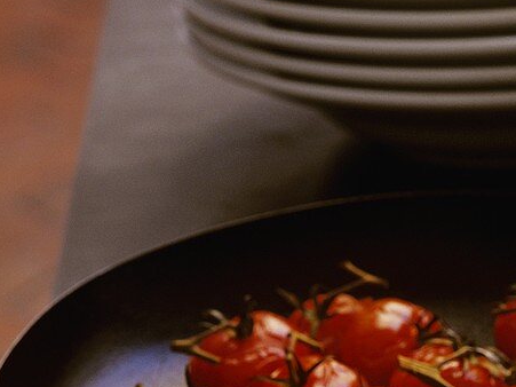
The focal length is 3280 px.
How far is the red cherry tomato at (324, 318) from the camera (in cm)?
123.2
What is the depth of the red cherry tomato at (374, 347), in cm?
120.6
